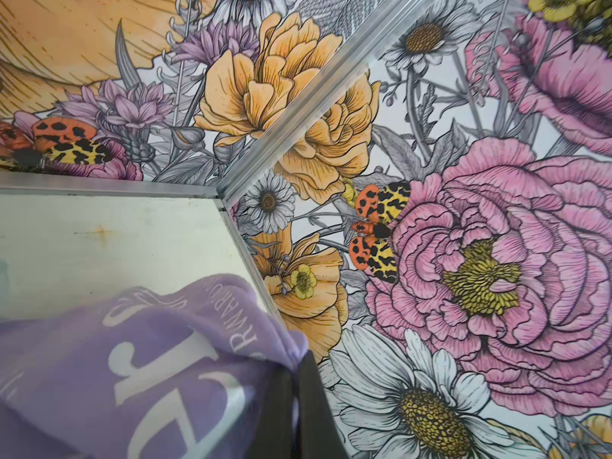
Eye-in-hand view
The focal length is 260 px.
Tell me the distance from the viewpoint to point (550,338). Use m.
around 0.350 m
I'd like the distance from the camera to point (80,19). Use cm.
around 20.6 cm
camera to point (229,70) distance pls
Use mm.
around 329 mm
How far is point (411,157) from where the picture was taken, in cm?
around 40.5 cm
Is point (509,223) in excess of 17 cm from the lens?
yes
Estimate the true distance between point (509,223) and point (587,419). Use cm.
around 24.1 cm
